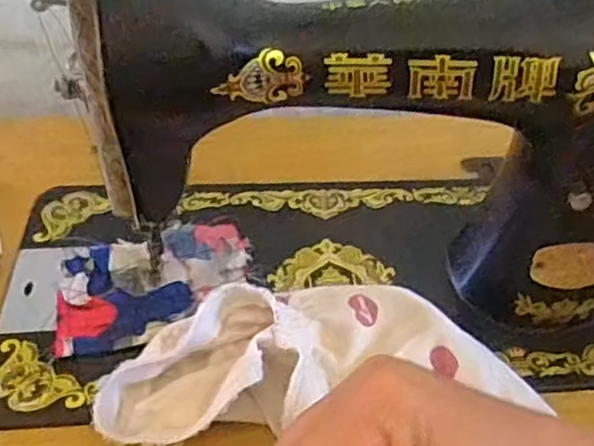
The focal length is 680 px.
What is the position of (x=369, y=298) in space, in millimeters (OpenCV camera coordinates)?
(39, 40, 348)

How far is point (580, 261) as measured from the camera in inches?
13.67

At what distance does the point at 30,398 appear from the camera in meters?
0.348

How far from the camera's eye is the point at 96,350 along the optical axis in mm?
366

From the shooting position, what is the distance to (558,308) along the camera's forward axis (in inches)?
14.57

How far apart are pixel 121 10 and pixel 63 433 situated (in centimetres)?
20.0

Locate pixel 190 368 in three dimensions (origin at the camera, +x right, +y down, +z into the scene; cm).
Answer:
(-5.3, 7.5, 35.0)

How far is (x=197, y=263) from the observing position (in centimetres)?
40.8

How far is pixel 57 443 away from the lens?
0.333 m

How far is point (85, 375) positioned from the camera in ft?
1.169

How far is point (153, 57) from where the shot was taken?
0.289 m

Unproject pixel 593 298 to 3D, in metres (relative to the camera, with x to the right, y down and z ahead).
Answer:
(0.170, 0.043, 0.370)

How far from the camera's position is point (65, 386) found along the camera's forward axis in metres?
0.353

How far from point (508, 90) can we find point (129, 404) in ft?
0.756
